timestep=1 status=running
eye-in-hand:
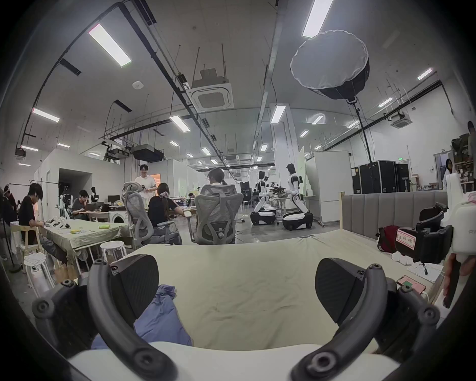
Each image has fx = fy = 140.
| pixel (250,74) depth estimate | 13.1 ft. |
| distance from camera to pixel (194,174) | 27.2 ft. |
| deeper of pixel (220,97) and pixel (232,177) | Pixel (232,177). |
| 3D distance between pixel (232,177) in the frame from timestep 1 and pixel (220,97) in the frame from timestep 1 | 18.5 ft. |
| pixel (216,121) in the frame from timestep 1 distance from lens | 23.5 ft. |
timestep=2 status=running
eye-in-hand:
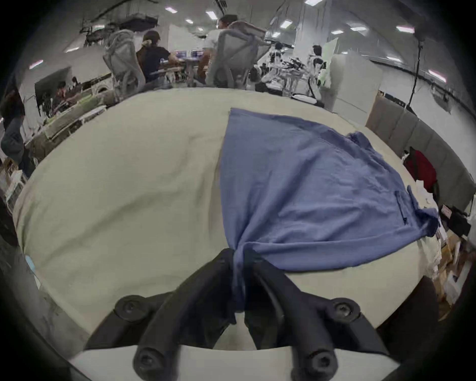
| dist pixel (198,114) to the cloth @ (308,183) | 1.2 ft. |
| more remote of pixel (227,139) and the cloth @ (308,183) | Pixel (227,139). |
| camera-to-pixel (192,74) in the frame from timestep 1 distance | 12.4 ft. |
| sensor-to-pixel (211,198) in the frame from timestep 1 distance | 4.5 ft. |
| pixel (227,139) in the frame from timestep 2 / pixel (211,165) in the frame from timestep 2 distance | 0.3 ft. |
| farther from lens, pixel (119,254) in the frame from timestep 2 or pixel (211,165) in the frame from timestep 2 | Pixel (211,165) in the frame from timestep 2. |
